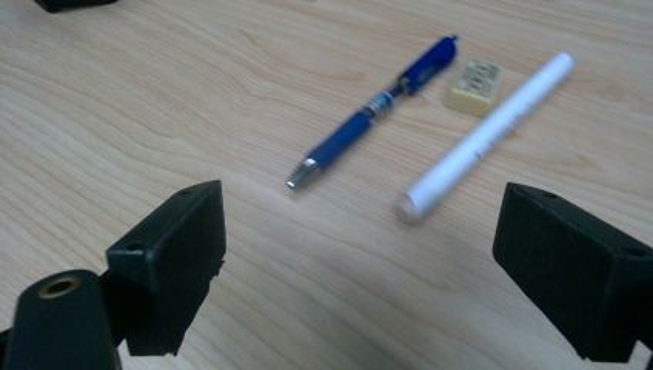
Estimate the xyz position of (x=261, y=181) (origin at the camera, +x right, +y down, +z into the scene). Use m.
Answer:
(-0.032, -0.002, 0.165)

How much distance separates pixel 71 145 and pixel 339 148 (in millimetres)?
147

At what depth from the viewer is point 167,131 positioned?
7.30 inches

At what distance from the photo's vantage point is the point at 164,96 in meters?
0.201

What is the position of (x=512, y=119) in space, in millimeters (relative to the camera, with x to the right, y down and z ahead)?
(95, -33, 171)

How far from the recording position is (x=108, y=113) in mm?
195

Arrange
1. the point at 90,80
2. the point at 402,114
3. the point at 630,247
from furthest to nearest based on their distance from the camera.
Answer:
1. the point at 90,80
2. the point at 402,114
3. the point at 630,247

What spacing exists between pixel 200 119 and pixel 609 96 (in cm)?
23.2

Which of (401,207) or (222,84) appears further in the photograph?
(222,84)

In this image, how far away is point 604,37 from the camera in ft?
0.713

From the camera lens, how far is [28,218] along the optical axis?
0.520 ft

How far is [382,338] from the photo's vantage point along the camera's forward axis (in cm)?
12.5

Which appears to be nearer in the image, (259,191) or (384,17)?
(259,191)

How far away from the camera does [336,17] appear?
240 mm

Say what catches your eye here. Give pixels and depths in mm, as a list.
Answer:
- eraser (475, 76): 183 mm
- white pen (487, 128): 166 mm
- blue pen (378, 108): 175 mm

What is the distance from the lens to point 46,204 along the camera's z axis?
16.2cm

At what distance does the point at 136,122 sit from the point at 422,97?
16.5cm

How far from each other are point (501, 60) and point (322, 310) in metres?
0.186
